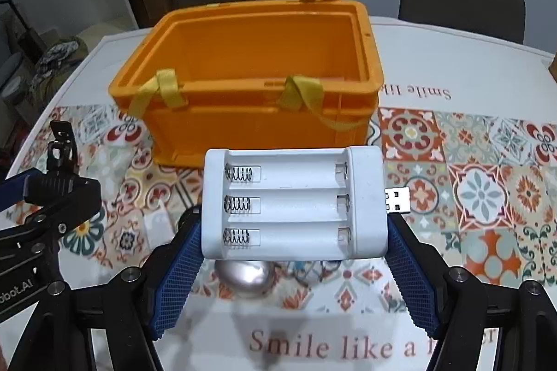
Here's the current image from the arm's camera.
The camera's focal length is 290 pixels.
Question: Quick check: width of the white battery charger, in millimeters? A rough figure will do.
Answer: 46 mm

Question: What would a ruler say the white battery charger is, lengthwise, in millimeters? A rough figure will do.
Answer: 71 mm

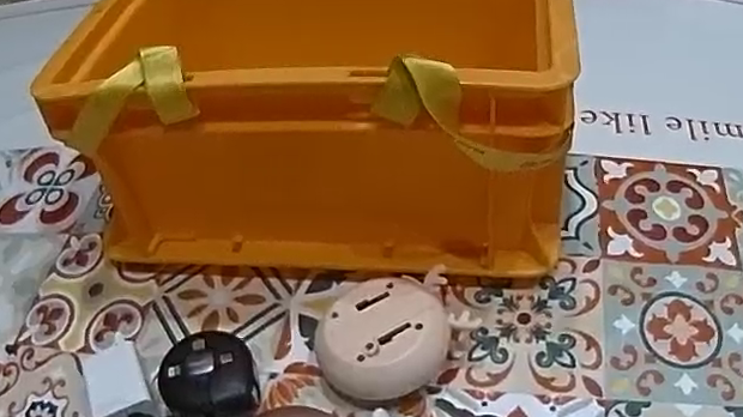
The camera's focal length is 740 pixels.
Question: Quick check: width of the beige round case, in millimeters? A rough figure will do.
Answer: 72 mm

